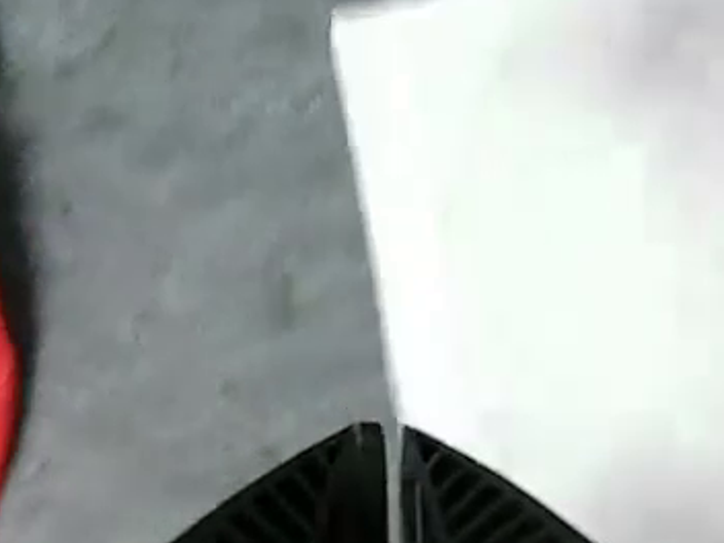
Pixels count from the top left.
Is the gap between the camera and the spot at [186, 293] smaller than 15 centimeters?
No.
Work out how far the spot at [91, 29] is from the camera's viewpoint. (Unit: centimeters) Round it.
It's 22 centimeters away.
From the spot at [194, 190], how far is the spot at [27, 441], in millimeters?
~77 millimeters
